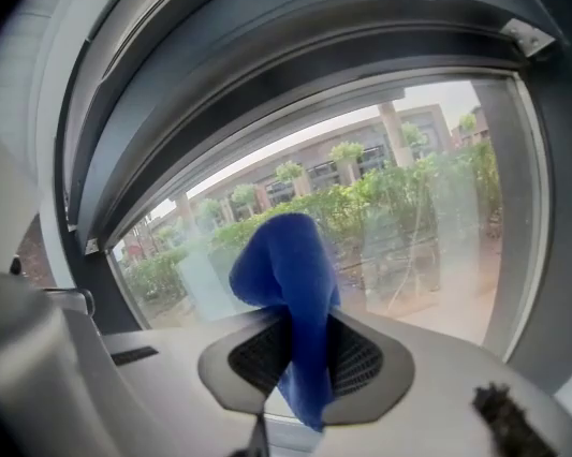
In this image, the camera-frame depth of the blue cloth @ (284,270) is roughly 9.5 cm.
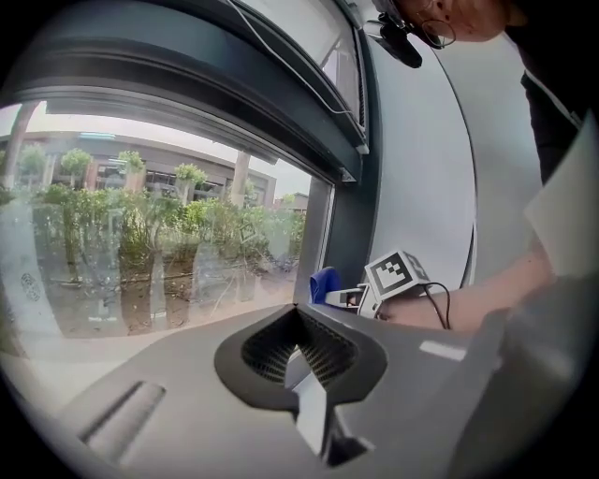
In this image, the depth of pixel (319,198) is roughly 40.7 cm.
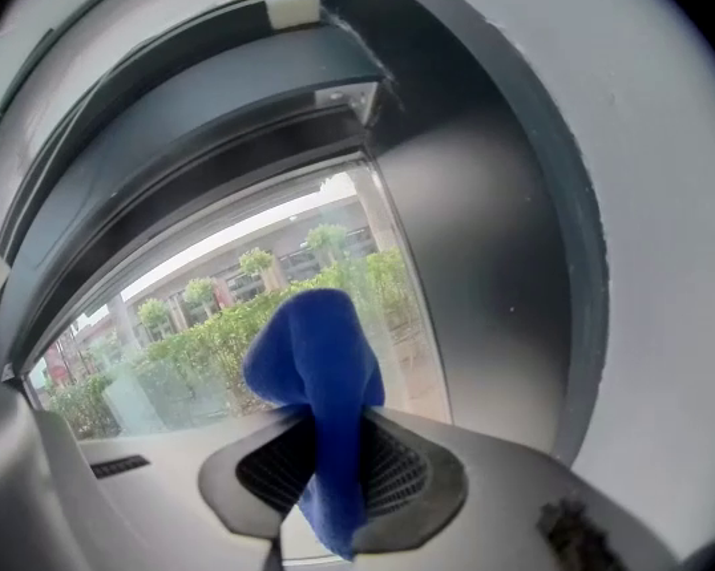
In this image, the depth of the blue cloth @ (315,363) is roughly 8.8 cm.
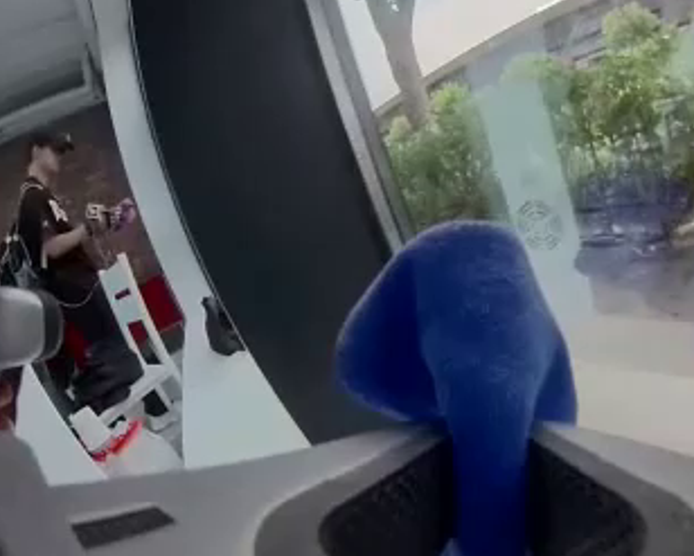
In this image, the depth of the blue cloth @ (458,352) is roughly 9.1 cm.
